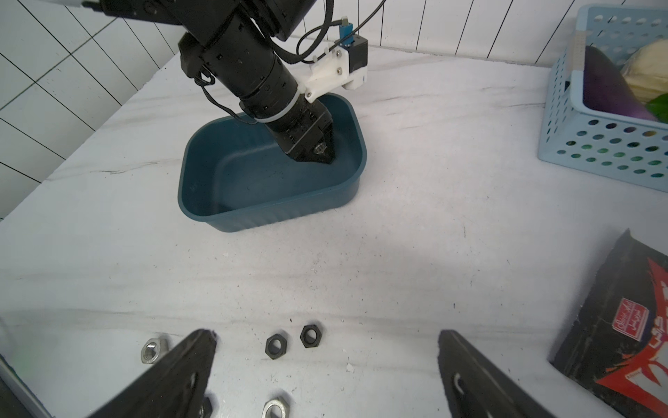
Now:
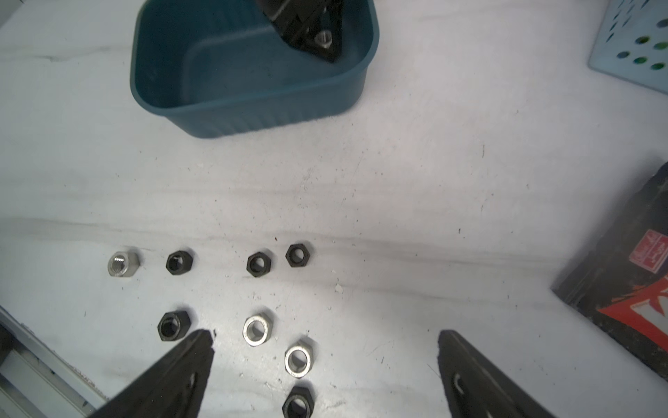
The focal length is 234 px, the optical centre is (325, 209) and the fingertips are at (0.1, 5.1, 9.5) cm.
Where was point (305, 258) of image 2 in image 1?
[318, 338]
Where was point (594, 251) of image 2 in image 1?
[578, 321]
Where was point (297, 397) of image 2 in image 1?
out of view
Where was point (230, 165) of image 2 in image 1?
[250, 254]
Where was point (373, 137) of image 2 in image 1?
[370, 224]
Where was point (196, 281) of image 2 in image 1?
[219, 365]
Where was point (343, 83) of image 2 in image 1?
[342, 188]
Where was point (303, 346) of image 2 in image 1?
out of view
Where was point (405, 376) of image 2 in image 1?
out of view
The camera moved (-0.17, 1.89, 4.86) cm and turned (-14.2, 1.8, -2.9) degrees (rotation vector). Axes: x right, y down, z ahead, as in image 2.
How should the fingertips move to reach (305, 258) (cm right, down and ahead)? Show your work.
Same point in image 1: (318, 338)
Lens distortion: small, but non-square pixels can throw off triangulation
Depth by eye ≈ 22.3 cm
Right of the camera ≈ -1.8 cm
Down from the camera ≈ 4.4 cm
Offset = (right, down, depth) - fingertips = (-1.8, 4.4, 22.3) - (0.1, 5.1, 9.5) = (-1.9, -0.7, 12.8) cm
Between the fingers? no
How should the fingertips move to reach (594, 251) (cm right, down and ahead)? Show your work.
Same point in image 1: (578, 321)
Lens distortion: small
Without the rotation = (578, 321) rotated by (14.2, -1.8, 2.9) degrees = (539, 265)
Disparity in x = 539 - 594 = -55 px
Pixels from centre = 539 - 325 = 214 px
Depth = (focal length * move right - pixels from centre * move ahead) / disparity = (234 * (-0.17) - 214 * 4.86) / (-55) = (-39.78 - 1040.04) / (-55) = -1079.82 / (-55) = 19.6 cm
Right of the camera ≈ 22.6 cm
Down from the camera ≈ 3.3 cm
Offset = (right, down, depth) - fingertips = (22.6, 3.3, 19.6) - (0.1, 5.1, 9.5) = (22.5, -1.8, 10.1) cm
Between the fingers? no
